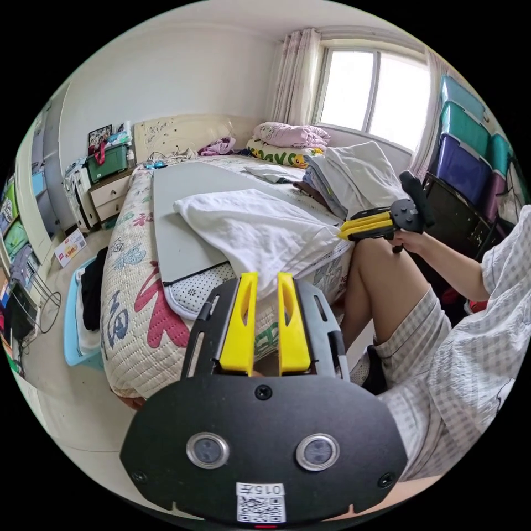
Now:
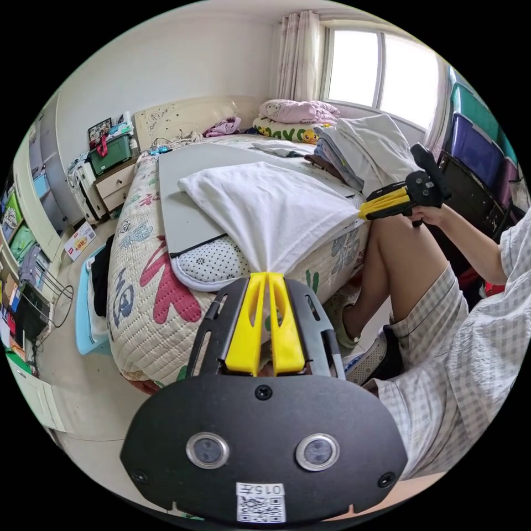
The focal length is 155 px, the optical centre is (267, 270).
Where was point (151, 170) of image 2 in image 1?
[145, 186]
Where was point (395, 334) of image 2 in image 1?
[378, 355]
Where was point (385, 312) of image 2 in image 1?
[368, 334]
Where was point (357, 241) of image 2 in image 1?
[339, 269]
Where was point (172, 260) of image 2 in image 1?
[165, 289]
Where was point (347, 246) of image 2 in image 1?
[329, 274]
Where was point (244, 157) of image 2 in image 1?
[236, 183]
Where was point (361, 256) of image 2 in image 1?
[344, 282]
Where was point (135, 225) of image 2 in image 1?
[129, 246]
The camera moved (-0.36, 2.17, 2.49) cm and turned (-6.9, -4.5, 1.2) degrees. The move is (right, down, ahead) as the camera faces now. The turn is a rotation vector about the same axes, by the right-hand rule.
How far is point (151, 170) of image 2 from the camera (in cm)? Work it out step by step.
Match in image 1: (145, 186)
Lens distortion: too large to triangulate
Estimated depth: about 71.7 cm
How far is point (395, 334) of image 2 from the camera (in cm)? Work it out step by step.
Match in image 1: (378, 355)
Lens distortion: too large to triangulate
Estimated depth: about 36.2 cm
